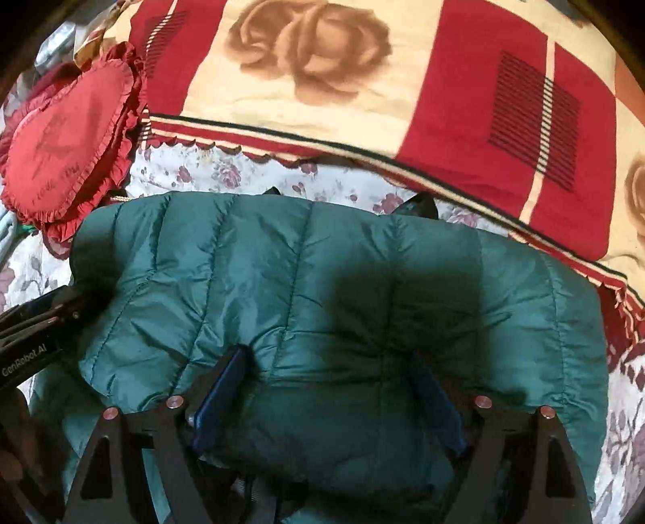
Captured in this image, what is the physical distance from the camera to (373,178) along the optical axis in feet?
0.715

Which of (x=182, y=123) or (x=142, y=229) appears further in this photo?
(x=182, y=123)

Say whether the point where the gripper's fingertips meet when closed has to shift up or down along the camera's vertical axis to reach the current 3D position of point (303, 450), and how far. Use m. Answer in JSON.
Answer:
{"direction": "down", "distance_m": 0.032}

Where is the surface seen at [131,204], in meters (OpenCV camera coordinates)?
(-0.138, -0.058, 0.130)

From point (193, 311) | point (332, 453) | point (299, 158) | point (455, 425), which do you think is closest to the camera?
point (455, 425)

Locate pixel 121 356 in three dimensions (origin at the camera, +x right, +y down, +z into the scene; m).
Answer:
(-0.107, 0.037, 0.095)

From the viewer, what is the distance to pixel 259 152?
22.3 cm

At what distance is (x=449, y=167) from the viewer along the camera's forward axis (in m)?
0.184

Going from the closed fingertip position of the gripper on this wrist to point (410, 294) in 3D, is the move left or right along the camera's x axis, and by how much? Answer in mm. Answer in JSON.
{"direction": "right", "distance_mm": 40}

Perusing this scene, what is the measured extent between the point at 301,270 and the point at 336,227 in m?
0.029

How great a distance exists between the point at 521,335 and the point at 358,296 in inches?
3.65

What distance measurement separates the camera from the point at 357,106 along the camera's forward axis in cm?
18.4

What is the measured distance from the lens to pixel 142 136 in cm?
25.0

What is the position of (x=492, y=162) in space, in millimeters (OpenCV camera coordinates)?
(155, -115, 170)

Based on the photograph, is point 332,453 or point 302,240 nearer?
point 332,453

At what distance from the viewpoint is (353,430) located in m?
0.091

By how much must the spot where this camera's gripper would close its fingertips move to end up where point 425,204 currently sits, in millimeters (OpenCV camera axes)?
(87, -108, 68)

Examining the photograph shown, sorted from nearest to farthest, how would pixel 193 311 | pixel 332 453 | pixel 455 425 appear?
1. pixel 455 425
2. pixel 332 453
3. pixel 193 311

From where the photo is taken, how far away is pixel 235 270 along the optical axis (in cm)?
11.7

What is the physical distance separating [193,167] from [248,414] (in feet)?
0.949

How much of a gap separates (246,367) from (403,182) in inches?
7.80

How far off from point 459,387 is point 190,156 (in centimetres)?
34.0

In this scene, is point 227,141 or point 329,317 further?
point 227,141

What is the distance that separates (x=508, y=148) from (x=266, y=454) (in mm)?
293

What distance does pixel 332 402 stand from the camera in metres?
0.098

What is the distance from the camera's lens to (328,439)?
0.294 ft

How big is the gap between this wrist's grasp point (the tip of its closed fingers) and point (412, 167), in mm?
172
